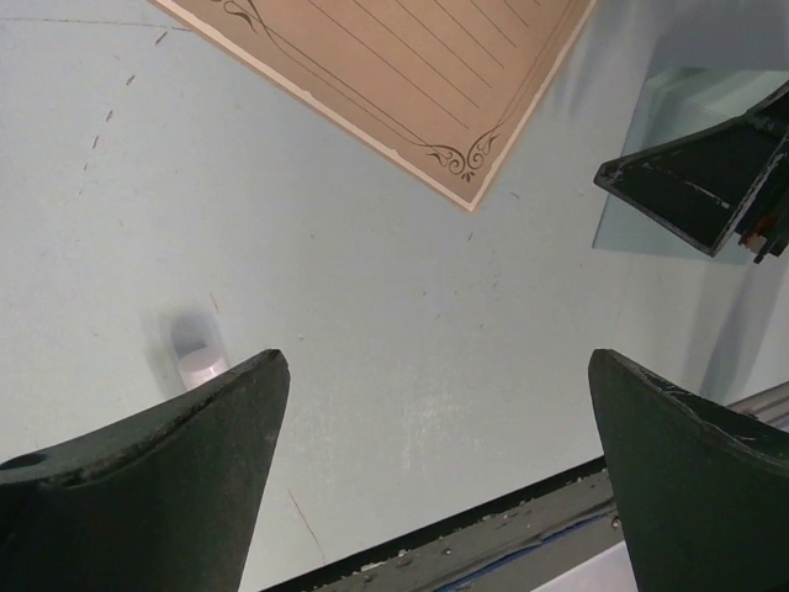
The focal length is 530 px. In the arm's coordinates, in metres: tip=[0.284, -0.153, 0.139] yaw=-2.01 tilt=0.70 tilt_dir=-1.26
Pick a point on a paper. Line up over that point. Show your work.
Paper: pixel (424, 73)
Spot straight below the gripper: (291, 240)
Offset right in the picture ≈ 0.074 m
Offset up in the picture ≈ 0.072 m
Picture right, in the arm's axes = (cos(yaw), sin(yaw)) = (cos(-2.01), sin(-2.01)) = (-0.425, -0.905)
Picture up, in the arm's axes = (-sin(yaw), cos(yaw)) = (0.905, -0.425)
Move = offset right · picture right + offset up · picture up = 0.074 · (-0.425, -0.905) + 0.072 · (0.905, -0.425) = (0.034, -0.098) m
Goal = tip + move = (0.284, -0.153) + (0.034, -0.098) = (0.318, -0.251) m
Length of the move = √(0.034² + (-0.098)²) = 0.104 m
Lined up already (within 0.02 m)? 0.104 ≥ 0.02, so no
